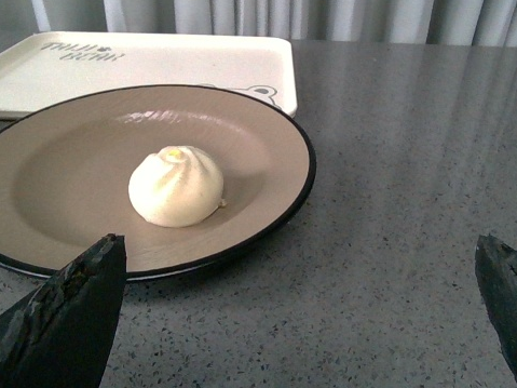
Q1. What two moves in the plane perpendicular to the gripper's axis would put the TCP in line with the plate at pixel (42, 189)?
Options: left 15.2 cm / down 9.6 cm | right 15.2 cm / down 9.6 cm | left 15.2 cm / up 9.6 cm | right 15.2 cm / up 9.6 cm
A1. left 15.2 cm / down 9.6 cm

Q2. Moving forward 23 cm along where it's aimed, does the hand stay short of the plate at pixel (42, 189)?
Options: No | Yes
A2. No

